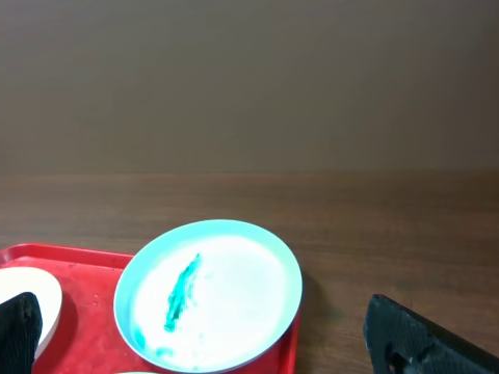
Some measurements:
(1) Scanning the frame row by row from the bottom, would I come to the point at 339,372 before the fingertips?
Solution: Yep.
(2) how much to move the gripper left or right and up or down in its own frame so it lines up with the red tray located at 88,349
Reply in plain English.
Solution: The alignment correction needed for the red tray located at 88,349 in the tool frame is 11 centimetres to the left and 20 centimetres down.
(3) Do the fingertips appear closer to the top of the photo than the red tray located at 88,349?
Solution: Yep.
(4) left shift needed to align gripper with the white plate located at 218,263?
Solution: nope
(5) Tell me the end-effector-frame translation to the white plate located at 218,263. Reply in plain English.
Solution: It's 2 centimetres to the right, 16 centimetres down and 23 centimetres forward in the gripper's frame.
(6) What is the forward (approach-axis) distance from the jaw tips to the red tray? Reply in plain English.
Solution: About 15 centimetres along the axis.
